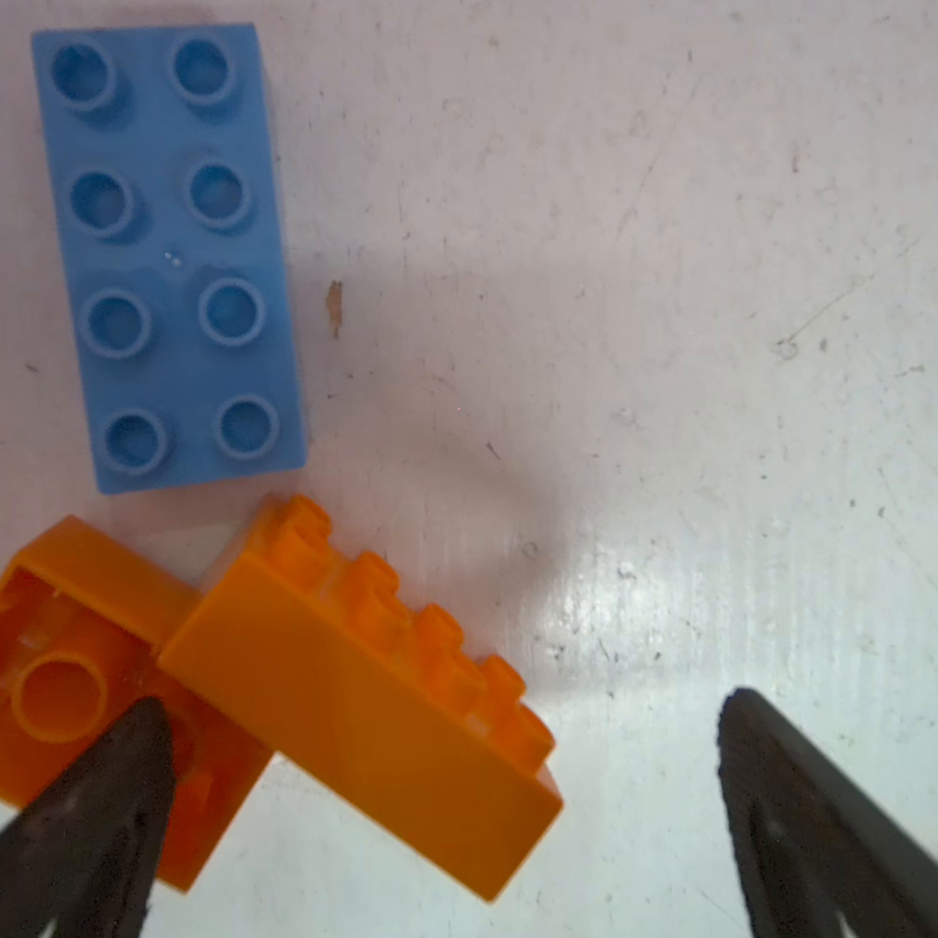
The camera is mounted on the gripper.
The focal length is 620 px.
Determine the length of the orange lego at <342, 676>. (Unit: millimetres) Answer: 65
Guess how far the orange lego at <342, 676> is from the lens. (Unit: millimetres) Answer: 94
